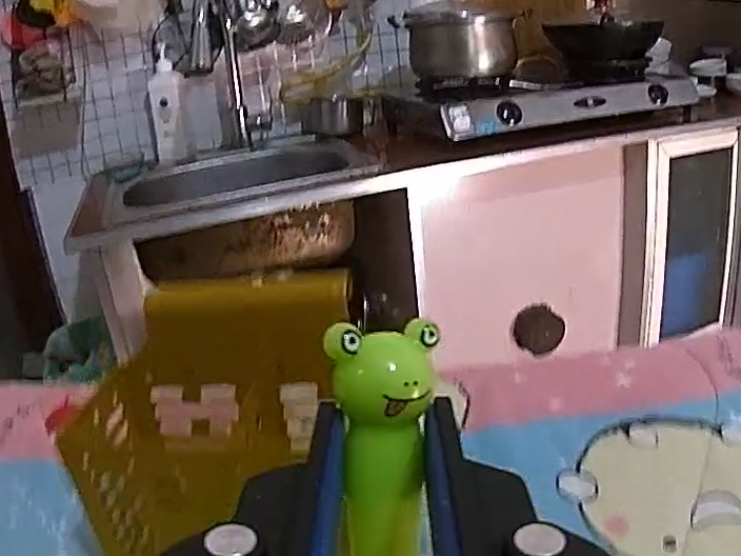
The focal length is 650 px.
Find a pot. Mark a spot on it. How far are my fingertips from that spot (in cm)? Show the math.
Where the fingertips would meet: pixel (385, 427), depth ≈ 12.9 cm
Pot: pixel (457, 39), depth ≈ 132.5 cm
Forward = object depth − fingertip depth = 132.5 − 12.9 = 119.6 cm
Right of the fingertips ≈ 16.2 cm
Down from the fingertips ≈ -47.9 cm
Total distance = √(forward² + right² + down²) = √(119.6² + 16.2² + (-47.9)²) = 129.8 cm
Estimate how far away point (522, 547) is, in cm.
7.4
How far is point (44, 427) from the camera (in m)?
0.47
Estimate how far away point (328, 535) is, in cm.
8.1
